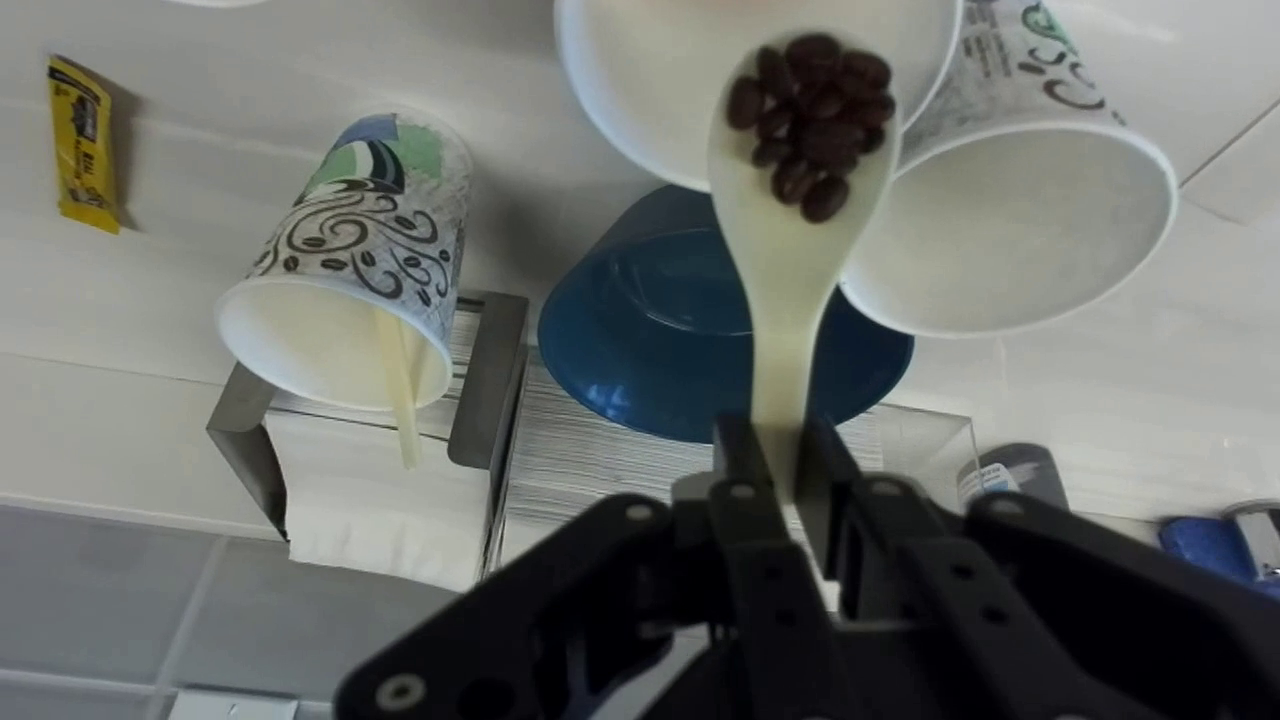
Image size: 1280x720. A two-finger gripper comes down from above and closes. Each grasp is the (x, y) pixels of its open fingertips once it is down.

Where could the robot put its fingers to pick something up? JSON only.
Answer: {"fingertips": [[36, 140], [141, 177]]}

